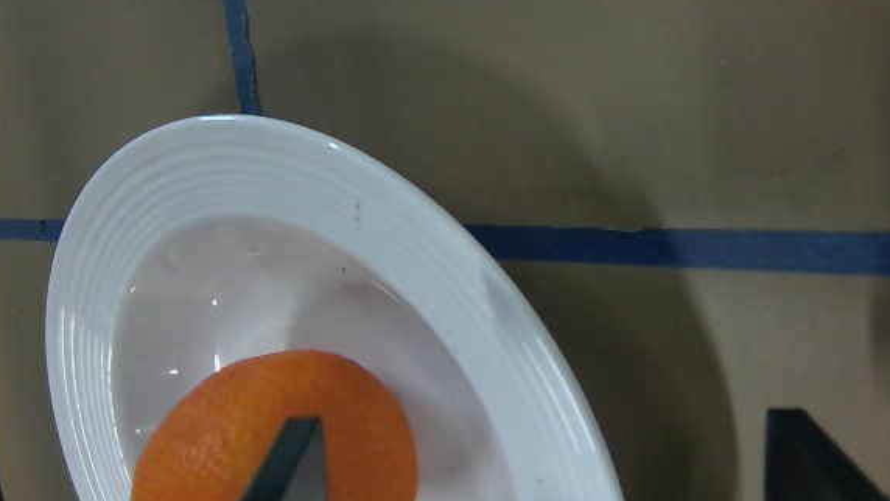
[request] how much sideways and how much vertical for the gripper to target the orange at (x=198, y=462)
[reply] 84 millimetres left / 19 millimetres down
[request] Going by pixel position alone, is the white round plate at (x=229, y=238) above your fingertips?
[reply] yes
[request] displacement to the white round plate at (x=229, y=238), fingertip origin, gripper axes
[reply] 91 millimetres left / 29 millimetres up / 64 millimetres forward
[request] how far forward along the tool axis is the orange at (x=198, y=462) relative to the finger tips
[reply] 19 millimetres
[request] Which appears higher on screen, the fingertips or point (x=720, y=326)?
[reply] point (x=720, y=326)
